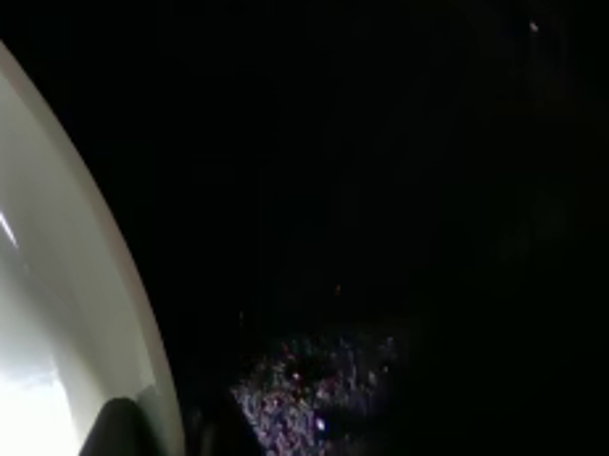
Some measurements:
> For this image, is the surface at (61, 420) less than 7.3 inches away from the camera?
yep
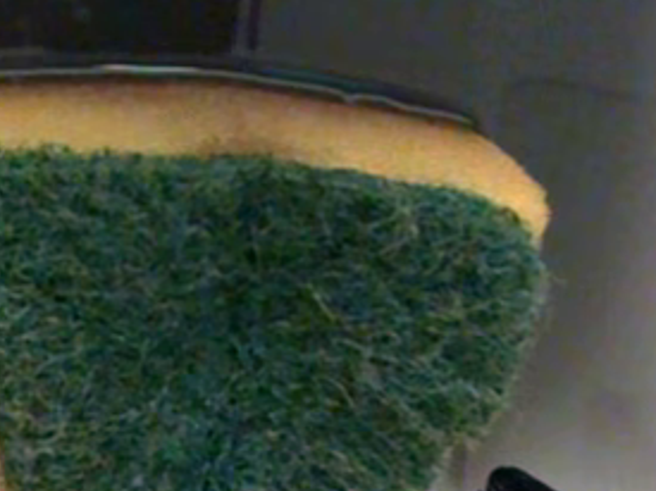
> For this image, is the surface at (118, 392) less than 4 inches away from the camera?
yep
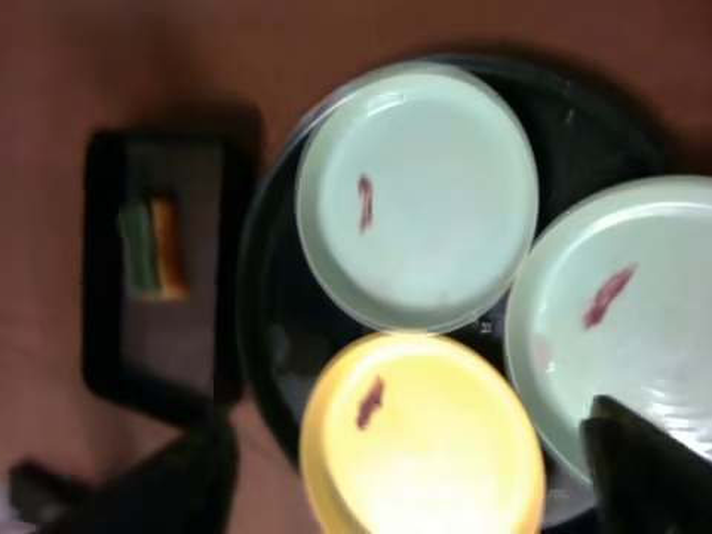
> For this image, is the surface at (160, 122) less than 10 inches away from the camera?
nope
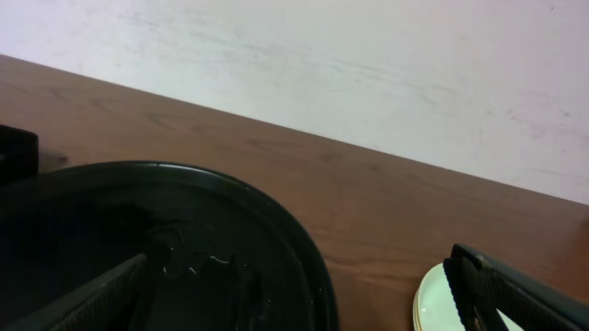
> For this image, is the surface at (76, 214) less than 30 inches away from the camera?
yep
